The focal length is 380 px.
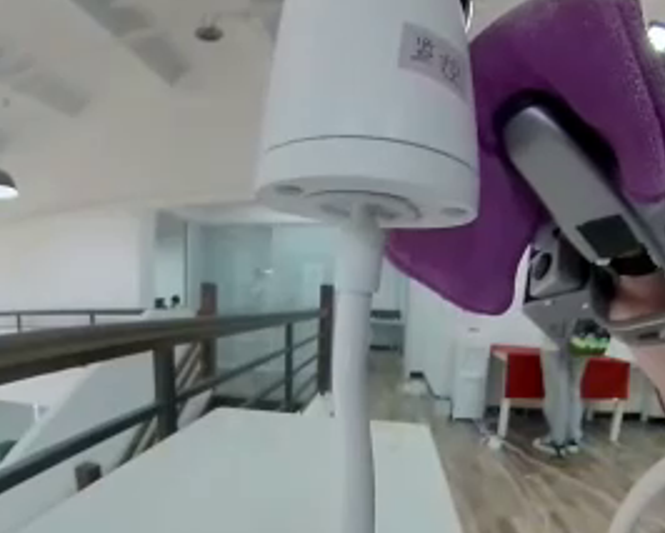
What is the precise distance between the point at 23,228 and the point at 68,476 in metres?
5.125

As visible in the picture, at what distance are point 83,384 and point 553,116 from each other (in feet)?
10.395

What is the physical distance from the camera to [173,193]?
5.086m

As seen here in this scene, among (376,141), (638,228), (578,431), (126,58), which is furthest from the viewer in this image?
(126,58)

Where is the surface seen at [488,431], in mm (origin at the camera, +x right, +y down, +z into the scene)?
(1545, 1552, 3271)

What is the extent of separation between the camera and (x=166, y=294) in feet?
20.464

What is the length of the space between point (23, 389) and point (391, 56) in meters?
6.376

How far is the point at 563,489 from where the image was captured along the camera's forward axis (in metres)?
2.094

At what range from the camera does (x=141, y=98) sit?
16.930ft

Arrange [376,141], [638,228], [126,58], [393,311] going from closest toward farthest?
[376,141]
[638,228]
[126,58]
[393,311]

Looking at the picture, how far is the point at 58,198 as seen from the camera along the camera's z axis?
5347mm

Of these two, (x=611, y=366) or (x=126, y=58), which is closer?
(x=611, y=366)

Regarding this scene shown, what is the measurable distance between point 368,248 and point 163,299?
6.689 meters

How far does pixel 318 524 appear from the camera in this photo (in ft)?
1.689

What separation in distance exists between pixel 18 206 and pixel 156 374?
255.34 inches

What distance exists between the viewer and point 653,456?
248.5 cm

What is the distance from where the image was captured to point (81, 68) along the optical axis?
431.3 centimetres

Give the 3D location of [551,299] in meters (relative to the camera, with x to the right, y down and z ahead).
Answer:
(0.141, 0.015, 0.226)

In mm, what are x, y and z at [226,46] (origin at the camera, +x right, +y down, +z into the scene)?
(-1211, -2605, 4325)

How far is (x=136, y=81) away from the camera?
15.802 feet

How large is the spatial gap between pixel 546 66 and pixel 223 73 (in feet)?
18.105

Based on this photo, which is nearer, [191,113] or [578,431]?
[578,431]

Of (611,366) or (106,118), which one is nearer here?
(611,366)
